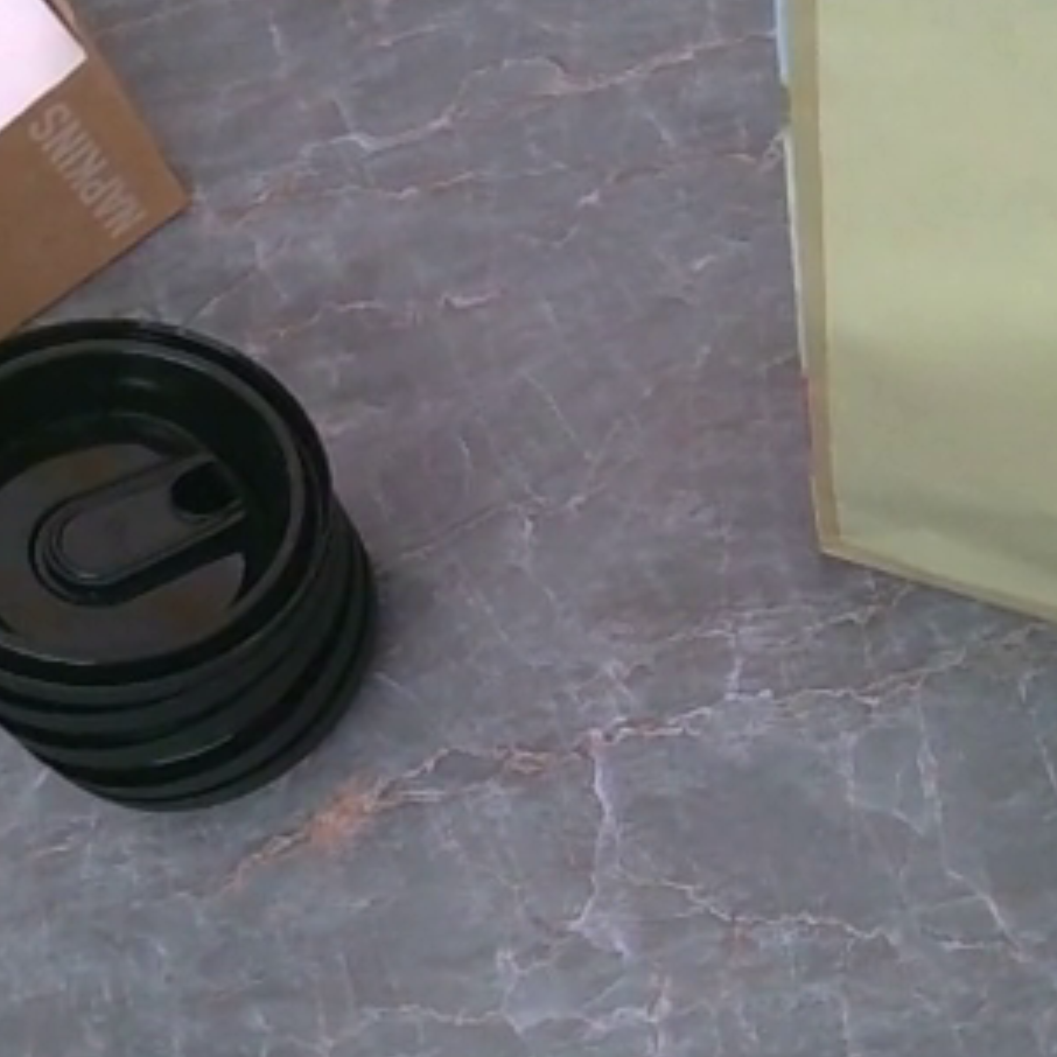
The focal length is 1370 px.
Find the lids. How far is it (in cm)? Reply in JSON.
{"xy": [124, 561], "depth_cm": 28.7}
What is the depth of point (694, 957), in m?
0.286
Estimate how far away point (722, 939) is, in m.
0.286
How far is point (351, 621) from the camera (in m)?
0.301
